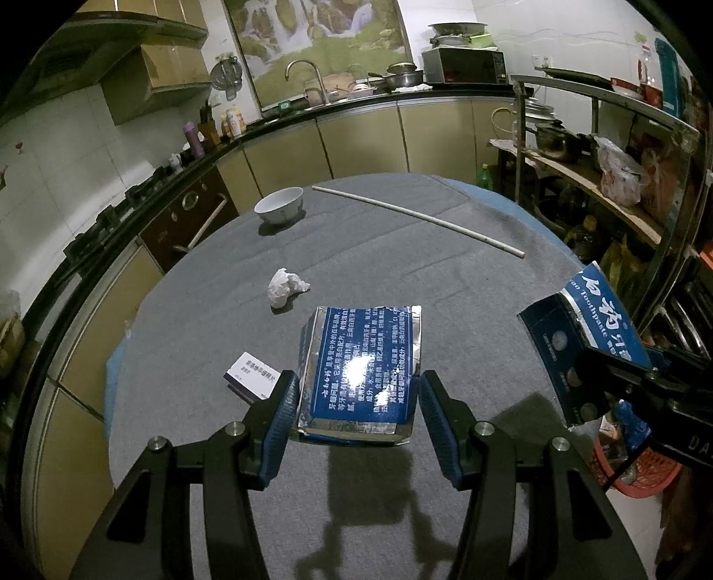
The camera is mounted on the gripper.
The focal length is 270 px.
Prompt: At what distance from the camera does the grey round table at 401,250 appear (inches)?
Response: It's 16.7 inches away.

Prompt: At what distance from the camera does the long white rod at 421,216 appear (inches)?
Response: It's 18.9 inches away.

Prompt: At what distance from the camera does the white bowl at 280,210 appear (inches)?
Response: It's 21.0 inches away.

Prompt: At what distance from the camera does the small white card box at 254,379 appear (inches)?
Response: It's 11.7 inches away.

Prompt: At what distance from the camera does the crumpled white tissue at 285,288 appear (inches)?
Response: It's 14.7 inches away.

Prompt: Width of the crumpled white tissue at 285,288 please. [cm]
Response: My estimate is 3.8 centimetres.

